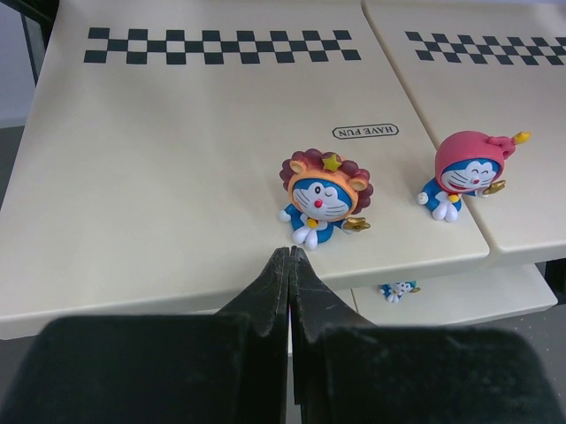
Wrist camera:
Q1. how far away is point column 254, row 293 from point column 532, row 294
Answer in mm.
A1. 413 mm

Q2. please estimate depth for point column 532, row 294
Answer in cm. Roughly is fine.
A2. 38 cm

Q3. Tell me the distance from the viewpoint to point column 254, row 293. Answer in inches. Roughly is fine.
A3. 4 in

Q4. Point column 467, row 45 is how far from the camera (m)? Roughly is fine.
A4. 0.28 m

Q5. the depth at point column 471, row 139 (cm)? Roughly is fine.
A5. 15 cm

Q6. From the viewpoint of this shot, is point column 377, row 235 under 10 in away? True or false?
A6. true

